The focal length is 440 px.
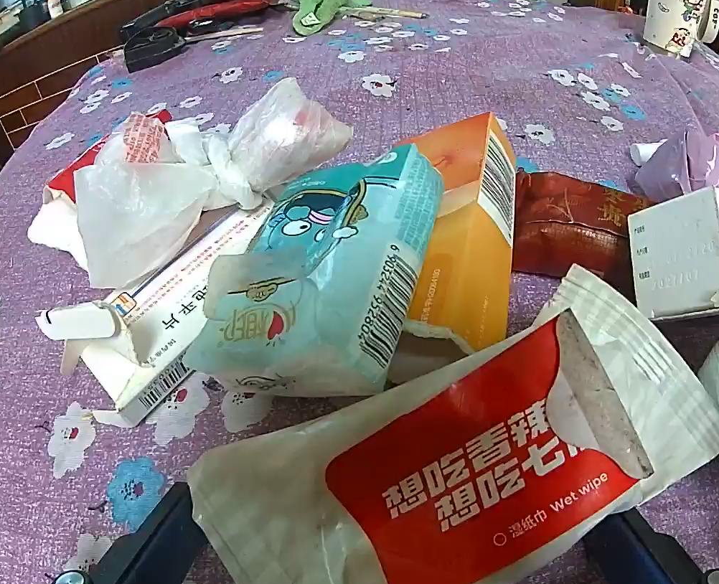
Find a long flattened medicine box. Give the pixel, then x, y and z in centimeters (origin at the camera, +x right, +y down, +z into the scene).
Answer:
[163,327], at (-6.3, 1.0, 13.2)

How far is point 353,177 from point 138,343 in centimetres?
8.4

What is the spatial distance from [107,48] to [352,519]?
36.65 inches

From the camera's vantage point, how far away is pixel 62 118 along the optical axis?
31.8 centimetres

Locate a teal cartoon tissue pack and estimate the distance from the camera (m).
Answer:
[321,284], 0.099 m

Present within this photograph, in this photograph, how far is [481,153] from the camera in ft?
0.464

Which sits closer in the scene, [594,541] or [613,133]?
[594,541]

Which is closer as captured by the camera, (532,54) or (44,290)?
(44,290)

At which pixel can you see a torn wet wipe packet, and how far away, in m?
[435, 492], 0.081 m

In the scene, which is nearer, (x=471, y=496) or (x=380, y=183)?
(x=471, y=496)

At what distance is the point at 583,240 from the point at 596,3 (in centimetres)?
86.9

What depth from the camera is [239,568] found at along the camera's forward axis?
8.3 centimetres

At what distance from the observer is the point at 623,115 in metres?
0.262

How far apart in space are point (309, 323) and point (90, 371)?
10.3cm

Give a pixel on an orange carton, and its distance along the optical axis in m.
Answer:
[464,241], 0.120 m

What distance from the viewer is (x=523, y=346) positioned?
8.6 cm

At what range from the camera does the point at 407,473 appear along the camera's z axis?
83 millimetres

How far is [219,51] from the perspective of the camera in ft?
1.247

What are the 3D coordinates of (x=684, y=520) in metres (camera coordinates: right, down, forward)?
(0.096, 0.064, 0.090)

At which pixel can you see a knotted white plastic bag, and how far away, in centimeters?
[170,191], 13.6 centimeters

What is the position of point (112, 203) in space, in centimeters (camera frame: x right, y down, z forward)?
(-7.9, -3.1, 12.5)

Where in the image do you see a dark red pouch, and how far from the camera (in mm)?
[572, 227], 136 mm

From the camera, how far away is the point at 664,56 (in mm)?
384
